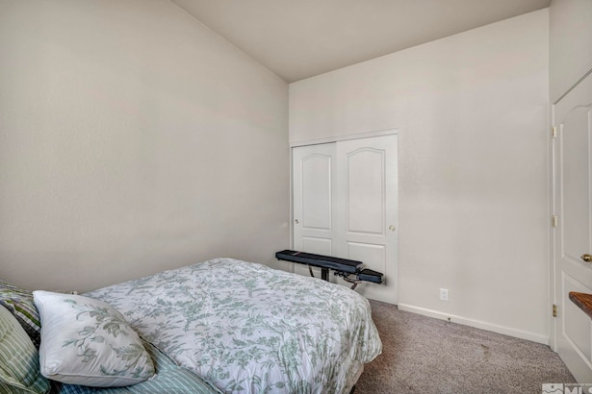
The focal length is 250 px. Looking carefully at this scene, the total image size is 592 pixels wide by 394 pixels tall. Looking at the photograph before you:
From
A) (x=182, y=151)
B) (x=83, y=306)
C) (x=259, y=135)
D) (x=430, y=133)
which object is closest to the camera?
(x=83, y=306)

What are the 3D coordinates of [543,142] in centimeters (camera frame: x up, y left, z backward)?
(47, -212, -217)

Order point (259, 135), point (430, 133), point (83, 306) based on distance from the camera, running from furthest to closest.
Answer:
1. point (259, 135)
2. point (430, 133)
3. point (83, 306)

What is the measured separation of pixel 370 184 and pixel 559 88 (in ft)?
5.67

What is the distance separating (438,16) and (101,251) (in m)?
3.38

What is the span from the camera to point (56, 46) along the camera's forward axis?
151 centimetres

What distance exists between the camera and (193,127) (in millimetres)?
2322

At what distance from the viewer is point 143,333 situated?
1101 millimetres

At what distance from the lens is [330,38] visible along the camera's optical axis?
2610mm

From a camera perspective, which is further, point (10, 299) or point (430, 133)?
point (430, 133)

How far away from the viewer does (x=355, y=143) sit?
3.15 meters

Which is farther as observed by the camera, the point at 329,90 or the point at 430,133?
the point at 329,90

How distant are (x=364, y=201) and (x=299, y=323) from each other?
2.15 meters

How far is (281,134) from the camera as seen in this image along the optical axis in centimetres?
352

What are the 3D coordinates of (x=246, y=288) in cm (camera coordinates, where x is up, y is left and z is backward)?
(-61, 33, -165)

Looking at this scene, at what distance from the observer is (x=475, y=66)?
2441 mm

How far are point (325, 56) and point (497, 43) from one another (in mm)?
1657

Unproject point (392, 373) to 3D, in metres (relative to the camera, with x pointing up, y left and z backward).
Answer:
(-1.26, -0.68, -1.80)

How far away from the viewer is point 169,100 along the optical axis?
6.96ft

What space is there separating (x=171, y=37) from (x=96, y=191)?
57.1 inches

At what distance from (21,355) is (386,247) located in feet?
9.58

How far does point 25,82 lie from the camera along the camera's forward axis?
4.58ft

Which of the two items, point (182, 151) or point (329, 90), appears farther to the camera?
point (329, 90)
